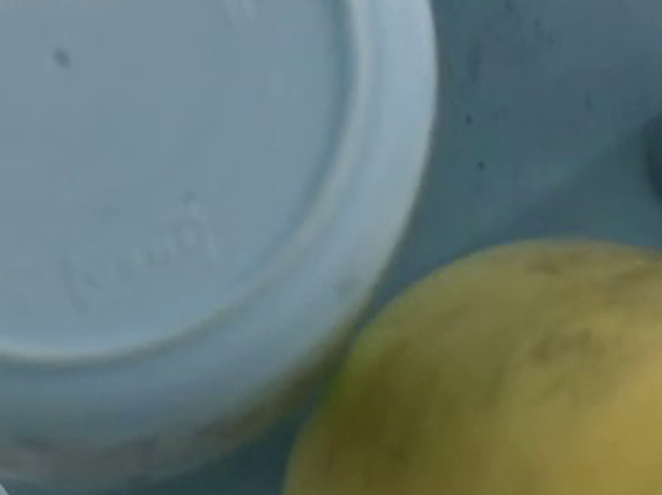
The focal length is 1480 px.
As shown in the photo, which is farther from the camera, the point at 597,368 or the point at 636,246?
the point at 636,246

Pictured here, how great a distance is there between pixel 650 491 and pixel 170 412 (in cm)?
3.8

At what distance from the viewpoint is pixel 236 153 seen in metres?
0.12

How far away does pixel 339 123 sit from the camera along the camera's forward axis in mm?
124

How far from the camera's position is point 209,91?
12.4 centimetres

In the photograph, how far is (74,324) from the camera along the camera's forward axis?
0.376 ft

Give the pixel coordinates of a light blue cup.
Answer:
(50, 77)

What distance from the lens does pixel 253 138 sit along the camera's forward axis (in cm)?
12.3

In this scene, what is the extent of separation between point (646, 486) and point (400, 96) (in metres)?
0.04

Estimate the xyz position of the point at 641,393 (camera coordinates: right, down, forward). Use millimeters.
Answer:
(24, 12, 117)

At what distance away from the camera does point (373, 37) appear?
126mm

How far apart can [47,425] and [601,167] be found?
184 millimetres

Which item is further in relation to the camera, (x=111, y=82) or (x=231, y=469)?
(x=231, y=469)

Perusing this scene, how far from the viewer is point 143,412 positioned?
0.12m

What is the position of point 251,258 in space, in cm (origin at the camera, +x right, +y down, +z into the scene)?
(-0.6, 0.1, 12.0)

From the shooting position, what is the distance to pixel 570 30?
0.934 feet

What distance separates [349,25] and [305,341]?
0.088 ft
